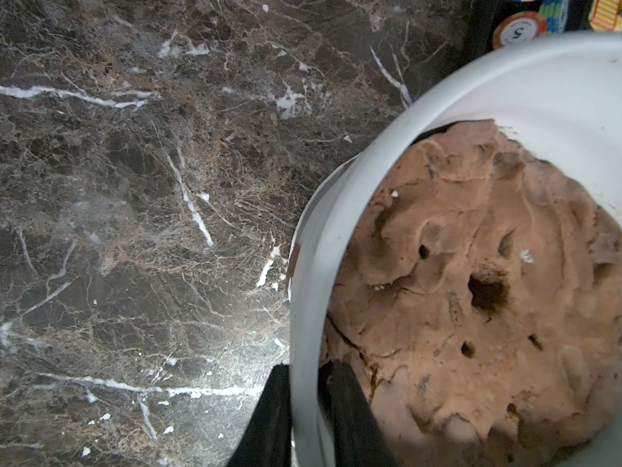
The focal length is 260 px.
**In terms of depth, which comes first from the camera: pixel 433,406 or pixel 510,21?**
It looks like pixel 433,406 is nearer.

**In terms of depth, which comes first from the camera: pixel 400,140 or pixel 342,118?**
It looks like pixel 400,140 is nearer.

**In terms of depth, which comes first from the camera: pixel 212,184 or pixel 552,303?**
It looks like pixel 552,303 is nearer.

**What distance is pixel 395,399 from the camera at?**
It's about 11.2 cm away.

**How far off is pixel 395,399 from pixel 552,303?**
About 9.0 cm, straight-line.

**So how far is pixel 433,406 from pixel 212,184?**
Just about 21.9 cm.

